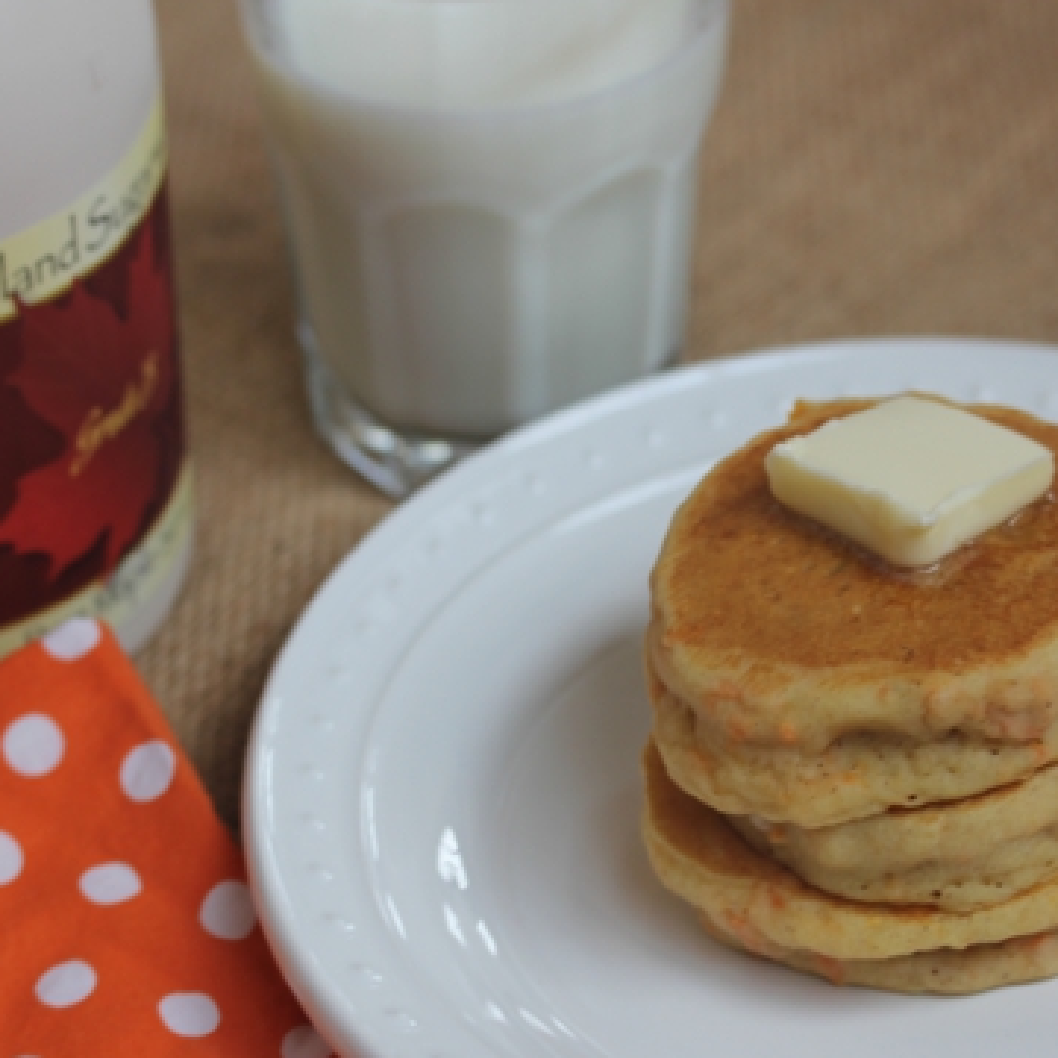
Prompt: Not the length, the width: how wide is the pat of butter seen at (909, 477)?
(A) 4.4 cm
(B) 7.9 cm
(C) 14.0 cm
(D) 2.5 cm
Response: (D)

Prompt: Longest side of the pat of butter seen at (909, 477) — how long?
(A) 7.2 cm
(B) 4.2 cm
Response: (B)

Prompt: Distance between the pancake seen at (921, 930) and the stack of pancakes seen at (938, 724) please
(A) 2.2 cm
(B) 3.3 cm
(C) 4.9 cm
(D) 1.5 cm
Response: (B)

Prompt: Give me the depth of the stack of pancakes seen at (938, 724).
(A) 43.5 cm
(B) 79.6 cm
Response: (A)

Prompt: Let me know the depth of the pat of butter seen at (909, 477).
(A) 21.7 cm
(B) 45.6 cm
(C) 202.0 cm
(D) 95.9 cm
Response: (B)

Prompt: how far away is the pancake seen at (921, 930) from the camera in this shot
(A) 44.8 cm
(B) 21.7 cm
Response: (A)

